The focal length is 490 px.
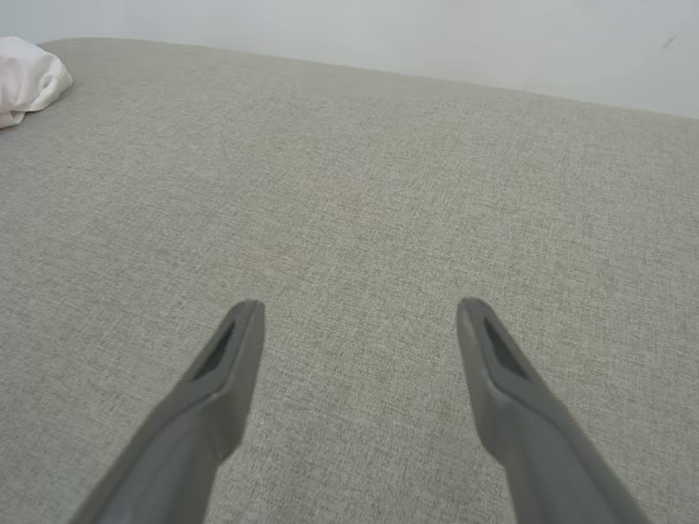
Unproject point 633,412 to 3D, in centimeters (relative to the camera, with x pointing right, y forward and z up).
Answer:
(9.6, 15.9, -5.1)

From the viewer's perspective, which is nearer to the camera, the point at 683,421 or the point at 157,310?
the point at 683,421

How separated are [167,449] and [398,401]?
111 millimetres

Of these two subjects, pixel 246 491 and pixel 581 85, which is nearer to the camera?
pixel 246 491

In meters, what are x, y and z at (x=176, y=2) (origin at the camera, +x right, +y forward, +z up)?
(-0.215, 0.609, 0.323)

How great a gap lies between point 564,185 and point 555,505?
0.698 feet

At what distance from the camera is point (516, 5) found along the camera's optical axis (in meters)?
0.448

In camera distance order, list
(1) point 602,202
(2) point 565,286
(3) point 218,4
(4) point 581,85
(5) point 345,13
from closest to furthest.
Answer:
(2) point 565,286 → (1) point 602,202 → (4) point 581,85 → (5) point 345,13 → (3) point 218,4

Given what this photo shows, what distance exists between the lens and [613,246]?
8.30 inches

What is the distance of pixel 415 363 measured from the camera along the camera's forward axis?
0.179 m

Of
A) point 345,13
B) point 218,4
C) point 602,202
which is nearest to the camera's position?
point 602,202

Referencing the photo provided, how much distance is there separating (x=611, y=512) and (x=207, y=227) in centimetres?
21.0

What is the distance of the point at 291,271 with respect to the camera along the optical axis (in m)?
0.213

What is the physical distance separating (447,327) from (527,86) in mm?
400

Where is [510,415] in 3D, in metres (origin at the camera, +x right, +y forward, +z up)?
(0.026, 0.077, -0.025)

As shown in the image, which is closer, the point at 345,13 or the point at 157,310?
the point at 157,310

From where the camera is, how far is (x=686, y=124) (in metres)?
0.309

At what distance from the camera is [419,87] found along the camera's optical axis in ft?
1.153

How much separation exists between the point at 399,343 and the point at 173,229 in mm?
125

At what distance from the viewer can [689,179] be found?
248mm

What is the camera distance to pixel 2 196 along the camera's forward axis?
0.273 metres

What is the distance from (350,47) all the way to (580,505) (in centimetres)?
56.3

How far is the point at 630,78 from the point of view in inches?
17.66
